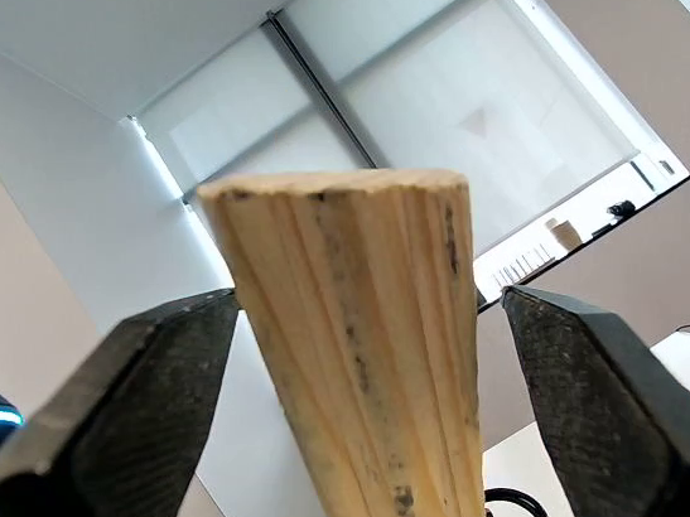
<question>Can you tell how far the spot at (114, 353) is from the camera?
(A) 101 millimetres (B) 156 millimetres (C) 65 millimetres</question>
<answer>(C) 65 millimetres</answer>
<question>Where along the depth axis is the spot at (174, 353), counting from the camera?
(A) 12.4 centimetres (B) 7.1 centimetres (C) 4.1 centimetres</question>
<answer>(B) 7.1 centimetres</answer>
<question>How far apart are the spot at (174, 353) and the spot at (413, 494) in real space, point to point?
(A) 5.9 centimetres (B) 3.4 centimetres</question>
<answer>(A) 5.9 centimetres</answer>
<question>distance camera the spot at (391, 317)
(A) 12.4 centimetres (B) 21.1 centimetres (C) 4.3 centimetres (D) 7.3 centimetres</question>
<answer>(D) 7.3 centimetres</answer>
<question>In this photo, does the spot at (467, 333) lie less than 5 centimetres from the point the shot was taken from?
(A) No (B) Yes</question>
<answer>(A) No</answer>
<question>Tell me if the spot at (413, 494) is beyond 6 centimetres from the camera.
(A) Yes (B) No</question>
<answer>(A) Yes</answer>
